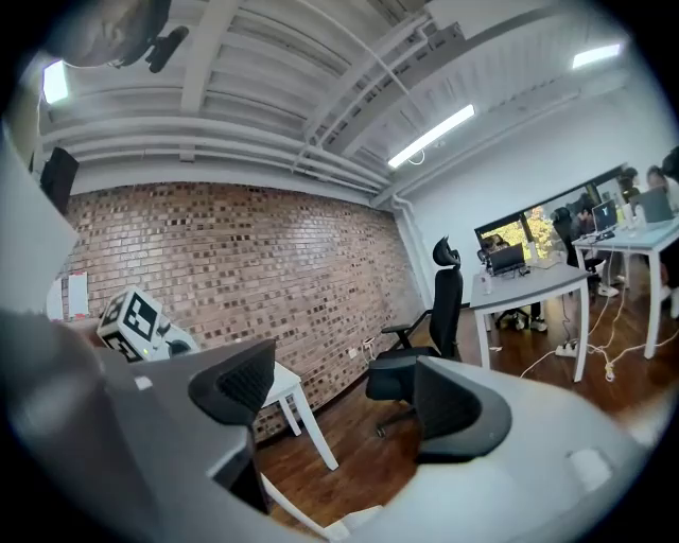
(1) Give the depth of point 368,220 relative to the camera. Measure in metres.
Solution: 2.62 m
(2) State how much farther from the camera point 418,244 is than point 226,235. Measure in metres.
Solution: 1.65 m
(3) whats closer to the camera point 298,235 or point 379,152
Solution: point 298,235
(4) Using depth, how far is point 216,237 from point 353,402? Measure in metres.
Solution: 1.94 m
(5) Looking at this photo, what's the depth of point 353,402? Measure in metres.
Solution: 1.27 m
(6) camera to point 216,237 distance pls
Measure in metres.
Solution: 1.11 m
